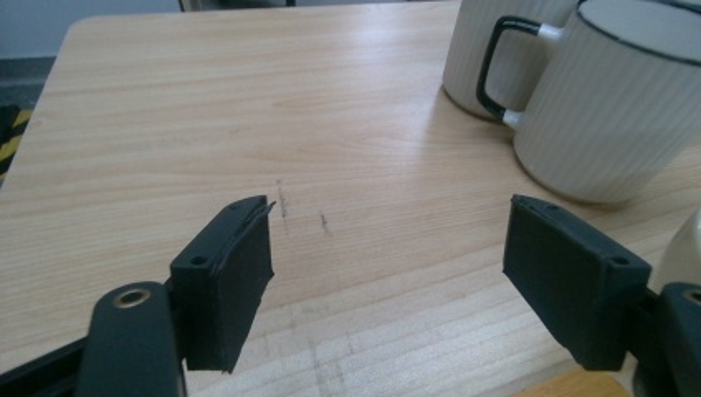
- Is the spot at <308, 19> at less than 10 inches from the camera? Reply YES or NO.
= NO.
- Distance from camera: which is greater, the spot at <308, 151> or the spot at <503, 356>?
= spot at <308, 151>
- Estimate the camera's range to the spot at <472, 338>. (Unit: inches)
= 6.4
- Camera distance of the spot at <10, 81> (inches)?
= 46.9
